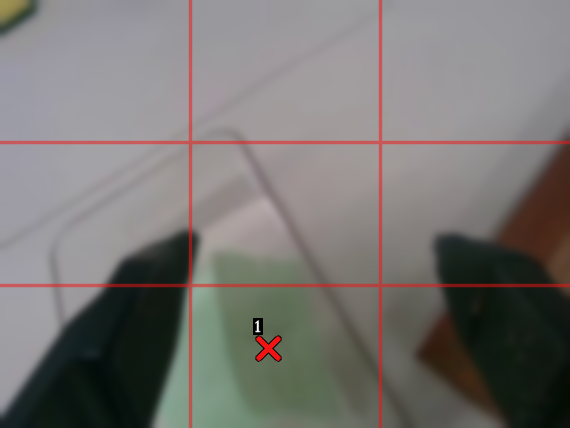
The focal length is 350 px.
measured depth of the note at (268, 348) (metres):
0.163
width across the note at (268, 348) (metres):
0.041
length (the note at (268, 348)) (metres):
0.076
